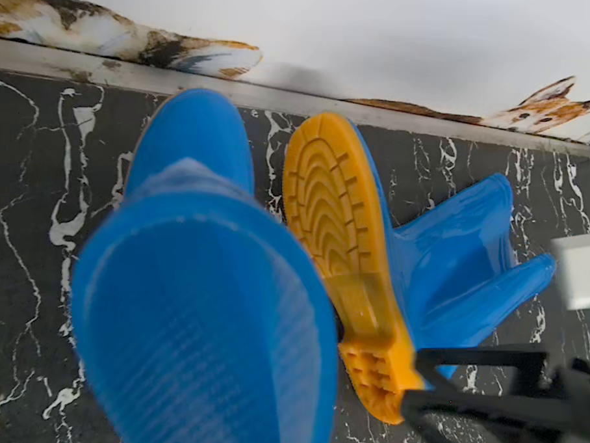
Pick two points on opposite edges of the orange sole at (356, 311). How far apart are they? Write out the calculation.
Physical size ≈ 23.5 cm
Edge pixels: (311, 117), (382, 421)
Size in pixels = √((382 - 311)² + (421 - 117)²) = 312 px
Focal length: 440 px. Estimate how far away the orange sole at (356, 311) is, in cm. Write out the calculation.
Distance = focal length × physical size / size in pixels = 440 × 23.5 / 312 = 33.1 cm
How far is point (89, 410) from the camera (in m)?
0.278
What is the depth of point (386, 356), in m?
0.327
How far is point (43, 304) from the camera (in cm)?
27.4
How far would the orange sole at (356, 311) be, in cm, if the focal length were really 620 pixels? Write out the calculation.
Distance = focal length × physical size / size in pixels = 620 × 23.5 / 312 = 46.7 cm
